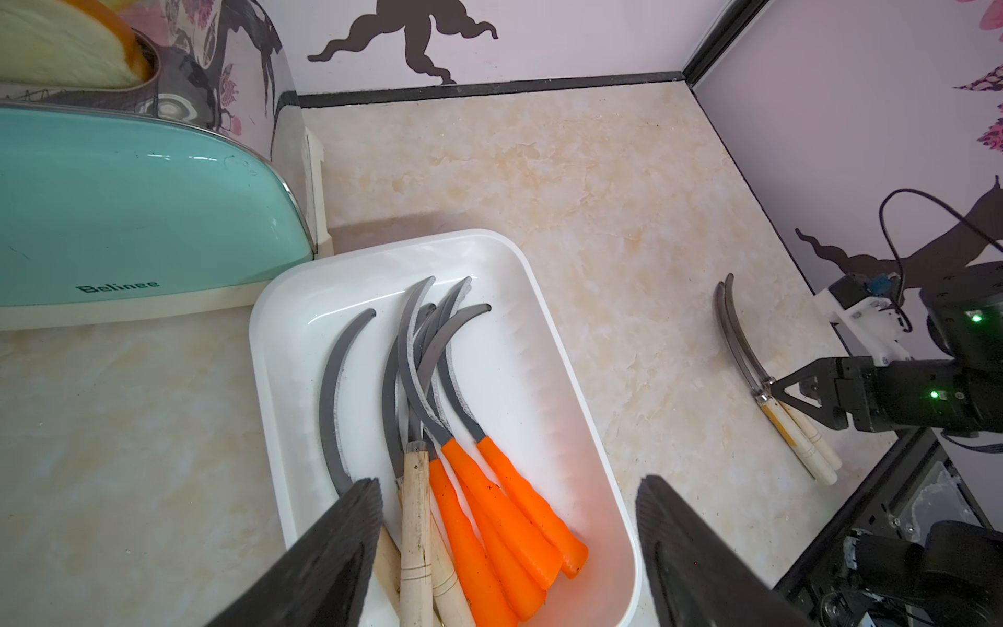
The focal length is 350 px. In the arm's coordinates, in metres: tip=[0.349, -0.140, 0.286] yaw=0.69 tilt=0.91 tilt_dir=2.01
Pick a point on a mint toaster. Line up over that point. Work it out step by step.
Mint toaster: at (137, 218)
Spot straight below the gripper: (424, 471)
Gap right in the picture ≈ -0.187 m
Gap up in the picture ≈ 0.131 m
Picture right, in the arm's axes = (cos(yaw), sin(yaw)) = (cos(0.69), sin(0.69)) = (0.771, 0.637)
Picture up, in the arm's axes = (-sin(yaw), cos(yaw)) = (-0.637, 0.771)
Move = gap right × picture right + gap up × picture up = -0.187 × (0.771, 0.637) + 0.131 × (-0.637, 0.771) = (-0.228, -0.018) m
Goal = tip + move = (0.349, -0.140) + (-0.228, -0.018) = (0.121, -0.158) m
Distance to move = √((-0.228)² + (-0.018)²) = 0.229 m
Lined up before moving (within 0.02 m)? 0.229 ≥ 0.02, so no
